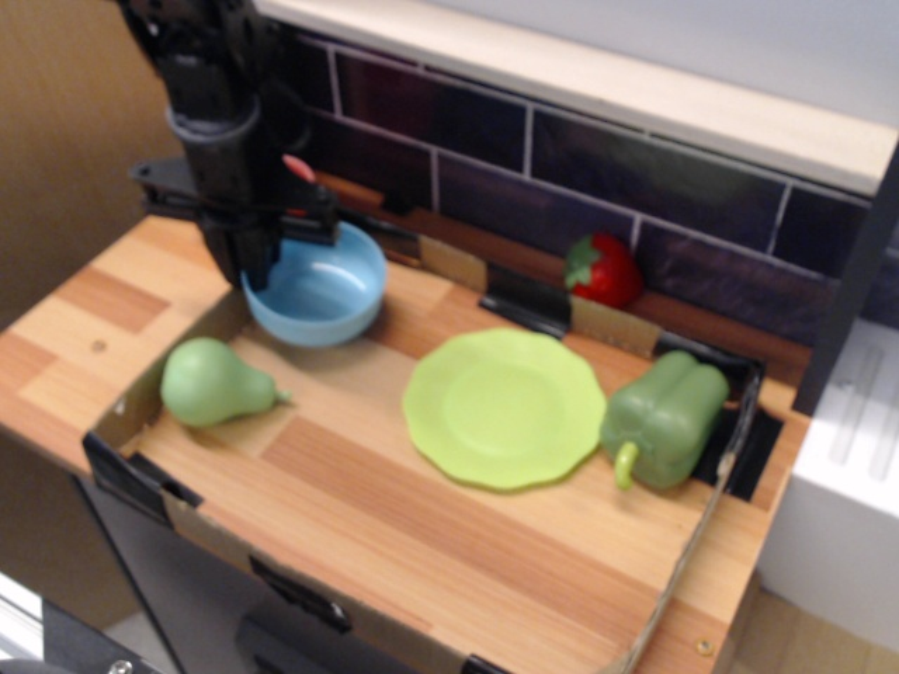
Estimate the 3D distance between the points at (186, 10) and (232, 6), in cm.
1.7
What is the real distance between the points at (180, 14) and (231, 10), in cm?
2.0
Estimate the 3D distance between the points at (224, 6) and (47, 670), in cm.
23.3
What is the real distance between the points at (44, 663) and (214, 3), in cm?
22.8
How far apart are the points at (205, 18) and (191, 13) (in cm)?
0.7
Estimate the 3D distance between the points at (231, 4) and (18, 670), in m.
0.238
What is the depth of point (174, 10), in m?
0.318
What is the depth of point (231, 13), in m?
0.321
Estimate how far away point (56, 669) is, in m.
0.258
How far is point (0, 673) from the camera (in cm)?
25.8
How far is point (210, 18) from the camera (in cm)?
32.1
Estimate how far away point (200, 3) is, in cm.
29.7
